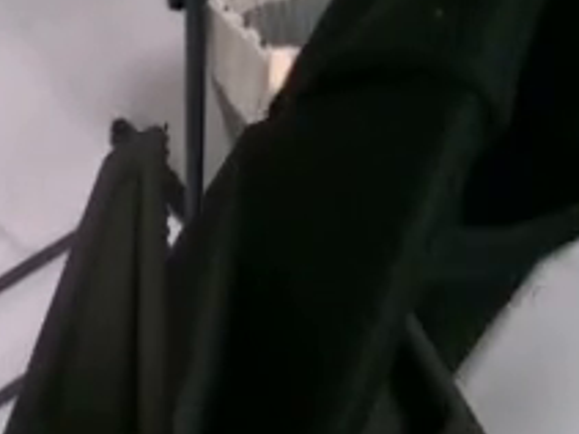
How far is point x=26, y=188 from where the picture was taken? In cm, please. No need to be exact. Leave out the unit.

129

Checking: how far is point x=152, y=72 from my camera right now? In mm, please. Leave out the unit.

1443

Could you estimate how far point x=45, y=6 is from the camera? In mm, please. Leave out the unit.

1496

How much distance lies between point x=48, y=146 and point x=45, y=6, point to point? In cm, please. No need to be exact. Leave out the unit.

31

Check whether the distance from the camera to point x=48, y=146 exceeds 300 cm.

no

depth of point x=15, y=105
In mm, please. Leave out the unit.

1373

